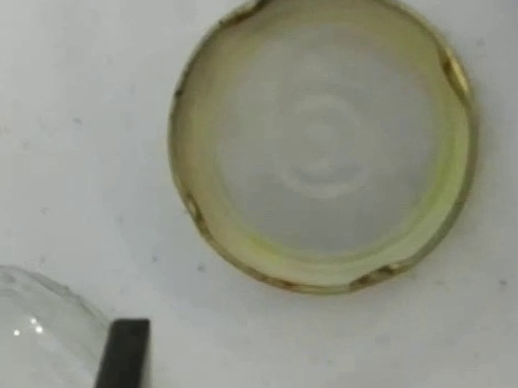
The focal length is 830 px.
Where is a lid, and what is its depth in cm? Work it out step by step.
Location: (323, 144)
Opposite edges: (168, 138), (475, 138)
Span in the image = 475 − 168 = 307 px
Physical span ≈ 6.8 cm
Depth = focal length × physical span / span in the image = 830 × 6.8 / 307 = 18.4 cm
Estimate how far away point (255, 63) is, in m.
0.184
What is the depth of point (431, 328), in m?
0.190
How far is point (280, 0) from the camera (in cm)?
17.8
